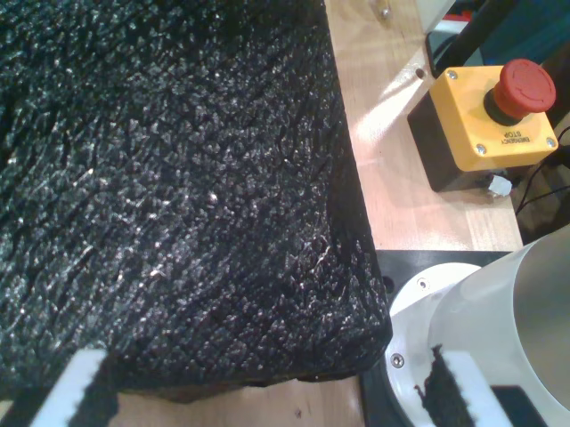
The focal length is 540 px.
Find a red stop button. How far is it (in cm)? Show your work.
Location: (525, 91)
Edge pixels: (493, 96), (550, 78)
Span in the image = sqrt((550 - 493)^2 + (96 - 78)^2) = 60 px
Real span: about 3.7 cm
Distance from the camera = focal length * real span / span in the image = 540 * 3.7 / 60 = 33.3 cm
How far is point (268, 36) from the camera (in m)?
0.306
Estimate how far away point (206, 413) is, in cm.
30.1
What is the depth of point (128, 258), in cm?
22.4
